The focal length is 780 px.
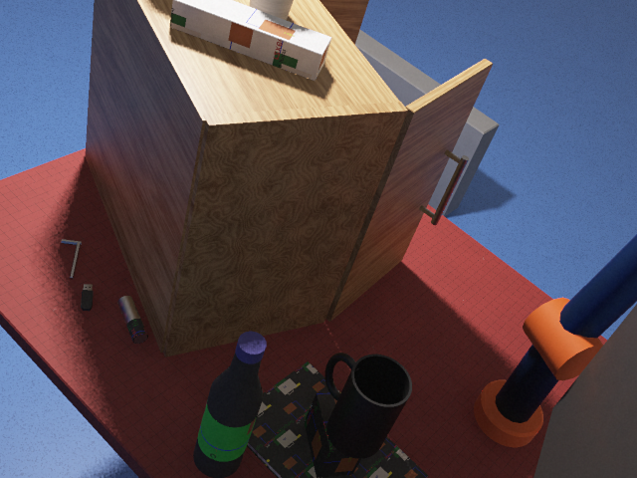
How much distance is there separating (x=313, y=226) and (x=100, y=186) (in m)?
0.424

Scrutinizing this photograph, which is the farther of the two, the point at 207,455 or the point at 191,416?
the point at 191,416

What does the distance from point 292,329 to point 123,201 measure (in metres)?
0.304

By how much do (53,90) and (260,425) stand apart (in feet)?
6.652

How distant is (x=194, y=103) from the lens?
81.2cm

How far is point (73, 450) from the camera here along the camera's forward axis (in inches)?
70.17

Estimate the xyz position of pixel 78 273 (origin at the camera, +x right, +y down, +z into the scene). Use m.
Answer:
(-0.344, 0.049, 1.120)

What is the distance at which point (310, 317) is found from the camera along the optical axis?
1140 millimetres

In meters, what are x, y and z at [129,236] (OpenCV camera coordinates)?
(-0.269, -0.004, 1.115)

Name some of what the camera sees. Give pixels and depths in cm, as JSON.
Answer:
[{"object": "bottle", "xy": [231, 410], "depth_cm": 85.2}, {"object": "battery", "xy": [132, 320], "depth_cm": 105.9}, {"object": "mug", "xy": [359, 414], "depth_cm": 86.9}, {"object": "hex key", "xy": [76, 255], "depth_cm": 113.5}]

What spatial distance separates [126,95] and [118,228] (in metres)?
0.227

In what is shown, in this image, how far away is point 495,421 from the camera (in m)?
1.071

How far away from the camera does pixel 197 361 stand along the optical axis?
1.062 metres

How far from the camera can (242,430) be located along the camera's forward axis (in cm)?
88.1

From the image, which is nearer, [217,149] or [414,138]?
[217,149]

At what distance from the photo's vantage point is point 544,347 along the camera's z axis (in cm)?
97.3

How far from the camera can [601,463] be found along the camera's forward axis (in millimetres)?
694

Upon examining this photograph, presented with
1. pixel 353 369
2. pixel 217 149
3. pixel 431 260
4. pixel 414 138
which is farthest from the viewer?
pixel 431 260
